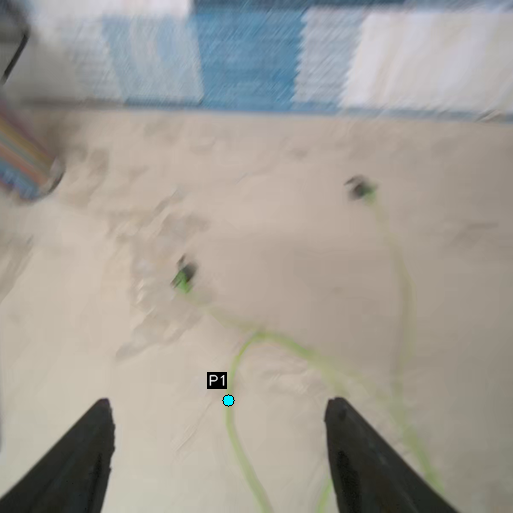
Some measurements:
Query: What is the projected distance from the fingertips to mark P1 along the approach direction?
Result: ~116 millimetres
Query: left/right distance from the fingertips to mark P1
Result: 6 millimetres right
